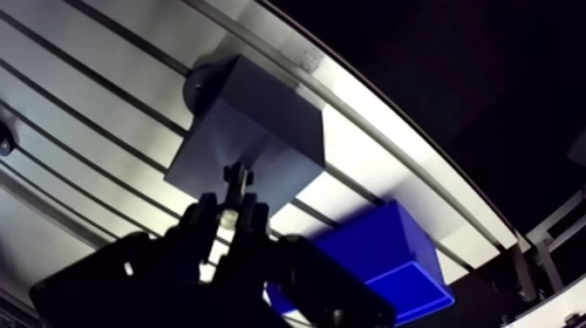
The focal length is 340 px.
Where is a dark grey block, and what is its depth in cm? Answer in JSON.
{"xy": [259, 127], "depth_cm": 18.0}
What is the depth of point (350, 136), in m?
0.261
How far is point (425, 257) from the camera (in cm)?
27.9
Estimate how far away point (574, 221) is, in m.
1.666
